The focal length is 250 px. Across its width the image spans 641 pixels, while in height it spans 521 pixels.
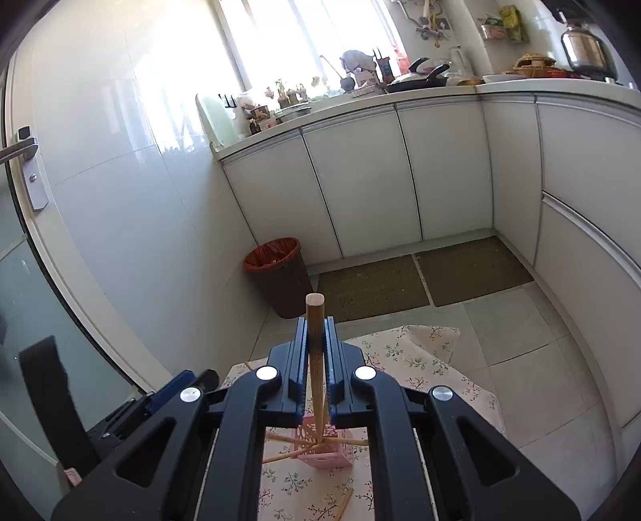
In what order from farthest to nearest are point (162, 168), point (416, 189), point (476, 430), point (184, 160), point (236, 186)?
1. point (236, 186)
2. point (416, 189)
3. point (184, 160)
4. point (162, 168)
5. point (476, 430)

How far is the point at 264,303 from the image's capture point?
1.20 m

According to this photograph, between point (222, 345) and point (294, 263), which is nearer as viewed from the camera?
point (222, 345)

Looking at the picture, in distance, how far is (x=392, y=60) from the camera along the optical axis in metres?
1.08

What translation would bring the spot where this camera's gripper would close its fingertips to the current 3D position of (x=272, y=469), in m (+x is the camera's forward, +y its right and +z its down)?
(0.209, -0.083, 0.347)

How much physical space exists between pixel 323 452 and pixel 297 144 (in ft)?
3.38

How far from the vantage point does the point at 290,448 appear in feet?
1.23

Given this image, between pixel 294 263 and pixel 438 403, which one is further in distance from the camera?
pixel 294 263

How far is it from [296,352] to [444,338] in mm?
563

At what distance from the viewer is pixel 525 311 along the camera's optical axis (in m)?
0.67

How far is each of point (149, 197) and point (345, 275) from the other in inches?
37.77

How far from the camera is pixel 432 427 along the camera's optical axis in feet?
0.20

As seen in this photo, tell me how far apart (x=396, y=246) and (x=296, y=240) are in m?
0.50

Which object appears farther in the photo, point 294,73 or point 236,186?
point 294,73

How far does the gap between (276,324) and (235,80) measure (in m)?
1.57

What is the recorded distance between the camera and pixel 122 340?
1.184 feet

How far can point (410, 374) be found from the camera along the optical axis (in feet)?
1.43

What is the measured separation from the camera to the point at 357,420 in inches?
2.67

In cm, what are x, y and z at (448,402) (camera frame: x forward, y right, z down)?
(6.1, 4.2, 4.4)

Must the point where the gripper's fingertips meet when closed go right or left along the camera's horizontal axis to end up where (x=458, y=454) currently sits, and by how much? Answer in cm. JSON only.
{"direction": "right", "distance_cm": 3.5}

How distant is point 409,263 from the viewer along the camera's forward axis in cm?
116.7

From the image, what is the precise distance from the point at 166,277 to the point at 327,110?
0.85m

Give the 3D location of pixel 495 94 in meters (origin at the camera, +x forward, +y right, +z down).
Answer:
(0.582, 0.687, -0.651)

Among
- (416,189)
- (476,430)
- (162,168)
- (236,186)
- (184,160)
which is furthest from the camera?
(236,186)

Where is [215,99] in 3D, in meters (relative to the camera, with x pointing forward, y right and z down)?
(1.004, -0.530, -0.868)

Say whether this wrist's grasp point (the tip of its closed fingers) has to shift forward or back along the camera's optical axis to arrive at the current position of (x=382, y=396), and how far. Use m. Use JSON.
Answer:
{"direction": "back", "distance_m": 0.062}

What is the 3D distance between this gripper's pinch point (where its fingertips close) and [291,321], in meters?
1.00
